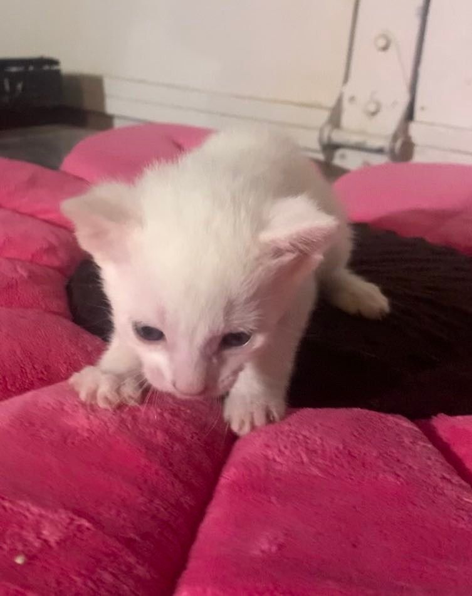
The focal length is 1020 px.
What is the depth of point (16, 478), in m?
0.363
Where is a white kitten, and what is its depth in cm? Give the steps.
Position in the image: (216, 272)
Opposite edges: (108, 405), (306, 160)
Apparent span = √((306 - 108)² + (405 - 160)²) = 315 px
Physical span ≈ 12.5 cm
Distance = focal length × physical span / apparent span = 1020 × 12.5 / 315 = 40.5 cm
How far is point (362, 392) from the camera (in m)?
0.460
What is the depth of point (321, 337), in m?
0.490
